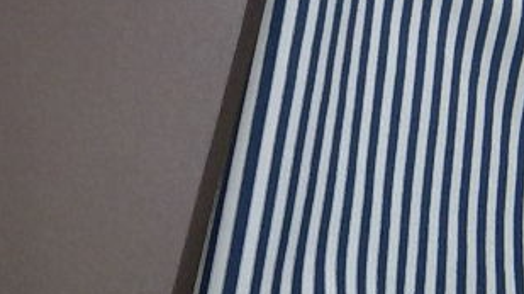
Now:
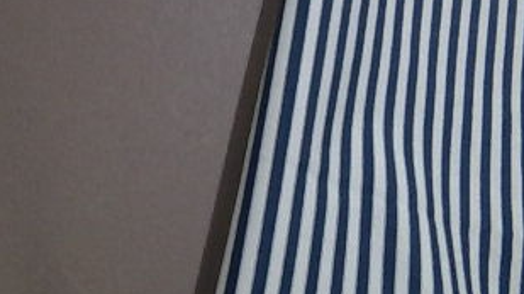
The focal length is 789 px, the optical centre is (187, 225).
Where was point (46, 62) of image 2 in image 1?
out of view
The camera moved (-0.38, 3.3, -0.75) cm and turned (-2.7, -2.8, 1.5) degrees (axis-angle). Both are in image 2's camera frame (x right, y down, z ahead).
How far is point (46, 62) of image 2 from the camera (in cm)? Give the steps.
Match in image 1: out of view, so can't triangulate
Depth: about 18.0 cm
